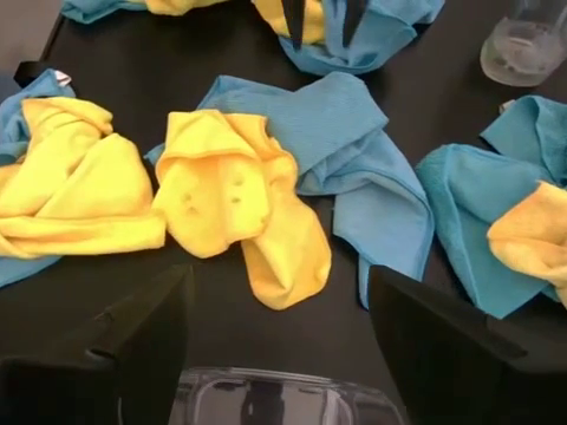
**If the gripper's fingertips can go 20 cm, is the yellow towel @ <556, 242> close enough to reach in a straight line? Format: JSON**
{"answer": false}

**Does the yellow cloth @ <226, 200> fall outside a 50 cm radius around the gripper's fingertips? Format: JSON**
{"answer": false}

